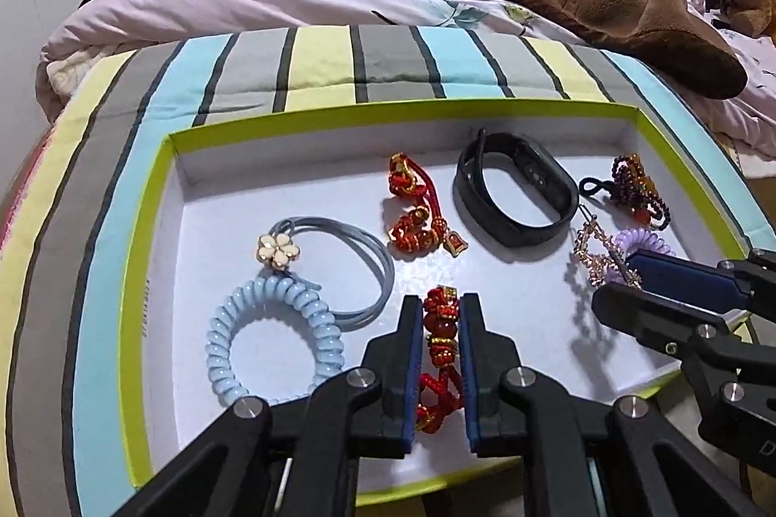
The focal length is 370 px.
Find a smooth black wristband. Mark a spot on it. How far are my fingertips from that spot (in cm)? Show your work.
Where the fingertips would meet: pixel (436, 306), depth ≈ 13.1 cm
Smooth black wristband: pixel (538, 167), depth ≈ 18.3 cm
Ahead = object depth - fingertip depth = 18.3 - 13.1 = 5.2 cm
Right of the fingertips ≈ 5.2 cm
Down from the fingertips ≈ -5.7 cm
Distance = sqrt(ahead^2 + right^2 + down^2) = sqrt(5.2^2 + 5.2^2 + (-5.7)^2) = 9.3 cm
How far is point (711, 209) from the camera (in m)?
0.170
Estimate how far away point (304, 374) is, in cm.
11.6
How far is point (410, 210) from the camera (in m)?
0.169
